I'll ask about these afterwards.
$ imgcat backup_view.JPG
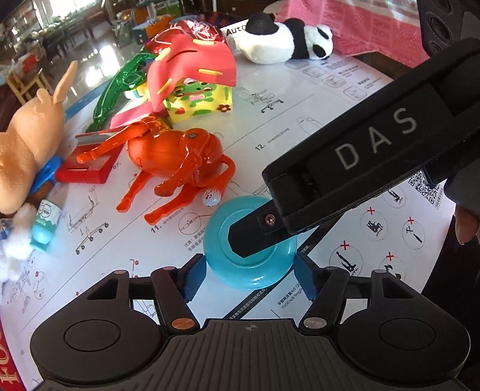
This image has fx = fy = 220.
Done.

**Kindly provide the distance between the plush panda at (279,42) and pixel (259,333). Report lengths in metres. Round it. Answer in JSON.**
{"value_m": 0.36}

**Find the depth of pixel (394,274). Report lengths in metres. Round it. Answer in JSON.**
{"value_m": 0.16}

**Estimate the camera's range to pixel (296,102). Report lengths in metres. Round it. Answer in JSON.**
{"value_m": 0.27}

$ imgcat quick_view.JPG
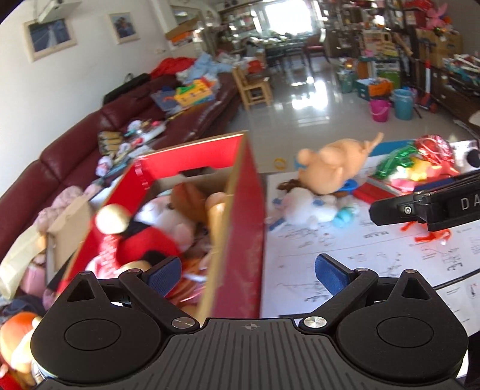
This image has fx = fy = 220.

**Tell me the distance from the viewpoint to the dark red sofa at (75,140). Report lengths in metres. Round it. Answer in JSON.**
{"value_m": 1.20}

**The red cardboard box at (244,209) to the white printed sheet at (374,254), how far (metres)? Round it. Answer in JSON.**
{"value_m": 0.26}

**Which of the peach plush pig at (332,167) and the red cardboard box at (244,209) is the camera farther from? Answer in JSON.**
{"value": "peach plush pig"}

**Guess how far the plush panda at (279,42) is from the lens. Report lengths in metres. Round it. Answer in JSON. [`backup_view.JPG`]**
{"value_m": 0.28}

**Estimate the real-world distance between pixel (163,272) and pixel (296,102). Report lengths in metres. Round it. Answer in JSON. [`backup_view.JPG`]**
{"value_m": 0.26}

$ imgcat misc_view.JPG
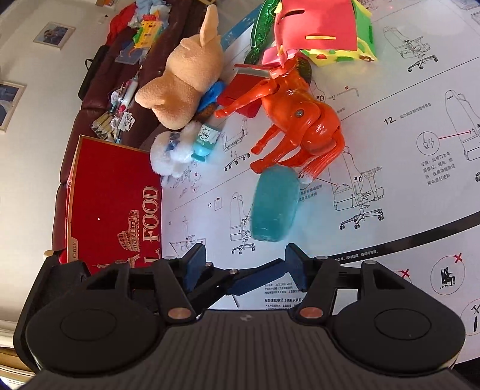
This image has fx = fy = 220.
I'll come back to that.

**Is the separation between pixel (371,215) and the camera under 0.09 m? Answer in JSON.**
{"value": false}

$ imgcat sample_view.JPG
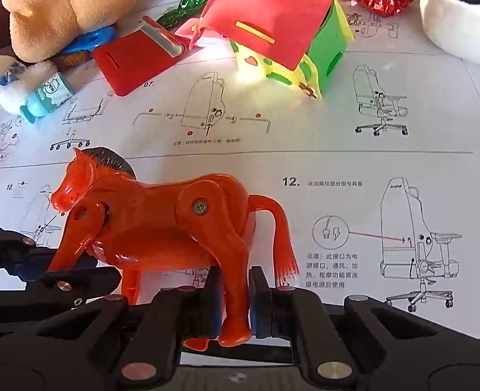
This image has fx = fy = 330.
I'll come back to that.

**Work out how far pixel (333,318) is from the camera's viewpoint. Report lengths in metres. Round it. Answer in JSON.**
{"value_m": 0.08}

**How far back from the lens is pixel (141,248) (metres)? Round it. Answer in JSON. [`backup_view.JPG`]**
{"value_m": 0.18}

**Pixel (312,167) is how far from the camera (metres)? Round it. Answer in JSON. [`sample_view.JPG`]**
{"value_m": 0.21}

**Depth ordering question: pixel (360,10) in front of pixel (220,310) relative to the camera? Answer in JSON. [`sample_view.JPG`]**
{"value": false}

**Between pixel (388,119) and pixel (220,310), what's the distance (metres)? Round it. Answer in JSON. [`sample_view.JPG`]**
{"value_m": 0.18}

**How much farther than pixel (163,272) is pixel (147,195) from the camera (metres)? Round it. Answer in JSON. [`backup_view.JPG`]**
{"value_m": 0.11}

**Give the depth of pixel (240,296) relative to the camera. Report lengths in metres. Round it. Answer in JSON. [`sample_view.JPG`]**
{"value_m": 0.12}

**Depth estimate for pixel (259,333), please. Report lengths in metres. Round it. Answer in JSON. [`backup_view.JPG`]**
{"value_m": 0.05}

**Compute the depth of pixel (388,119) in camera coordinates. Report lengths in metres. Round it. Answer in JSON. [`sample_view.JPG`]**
{"value_m": 0.22}

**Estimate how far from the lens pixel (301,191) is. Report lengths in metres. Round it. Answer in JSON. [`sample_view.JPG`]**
{"value_m": 0.20}

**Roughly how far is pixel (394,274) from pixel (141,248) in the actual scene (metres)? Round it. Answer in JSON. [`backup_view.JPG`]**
{"value_m": 0.23}

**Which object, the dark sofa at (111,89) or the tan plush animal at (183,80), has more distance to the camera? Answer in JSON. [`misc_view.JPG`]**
{"value": "dark sofa"}

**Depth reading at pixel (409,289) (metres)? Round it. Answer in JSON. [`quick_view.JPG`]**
{"value_m": 0.07}

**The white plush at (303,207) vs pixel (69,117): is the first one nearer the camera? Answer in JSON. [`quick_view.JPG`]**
{"value": true}

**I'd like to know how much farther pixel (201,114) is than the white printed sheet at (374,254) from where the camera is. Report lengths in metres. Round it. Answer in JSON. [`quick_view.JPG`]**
{"value_m": 1.39}

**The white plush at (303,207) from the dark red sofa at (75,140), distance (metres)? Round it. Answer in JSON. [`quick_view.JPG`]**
{"value_m": 1.62}

